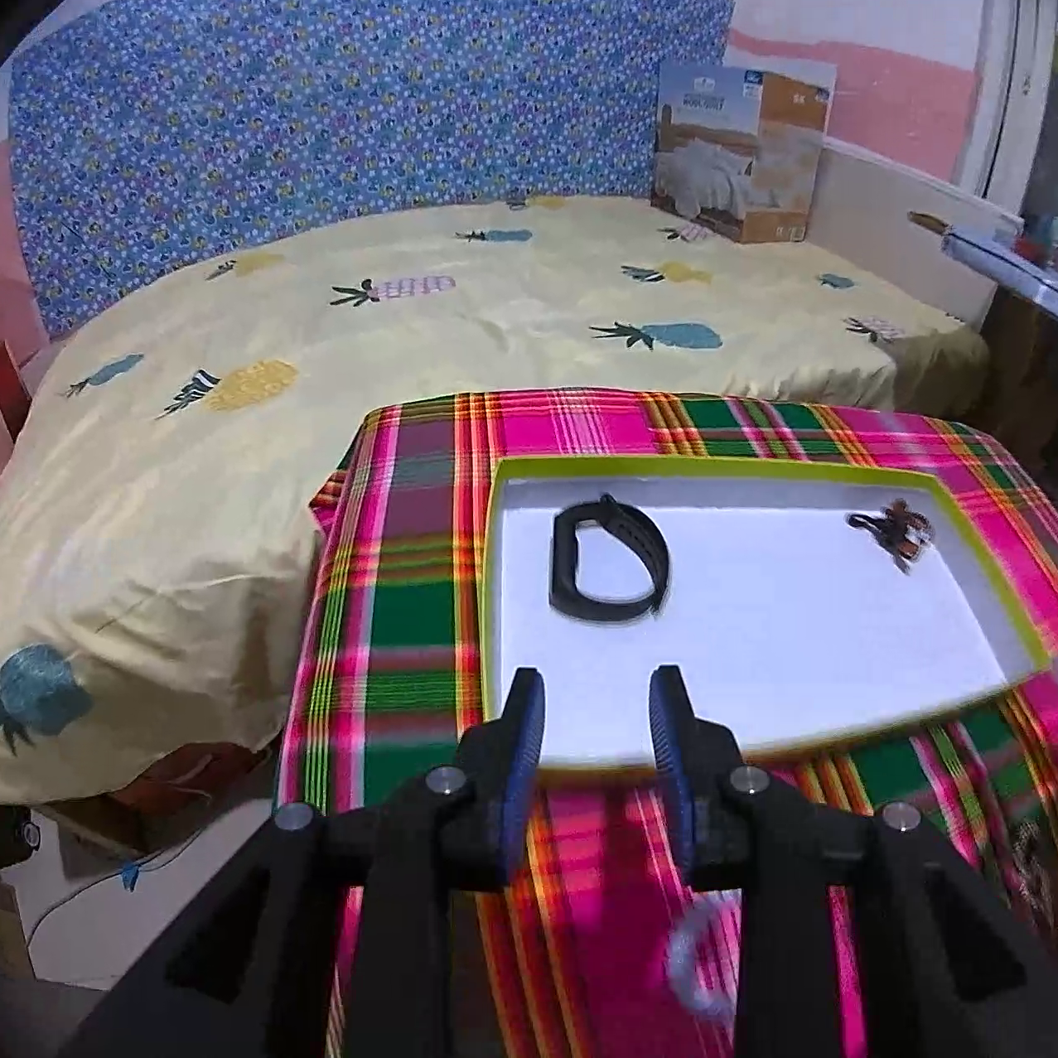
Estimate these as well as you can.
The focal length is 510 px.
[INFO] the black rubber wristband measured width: 0.05m
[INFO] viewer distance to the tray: 0.23m
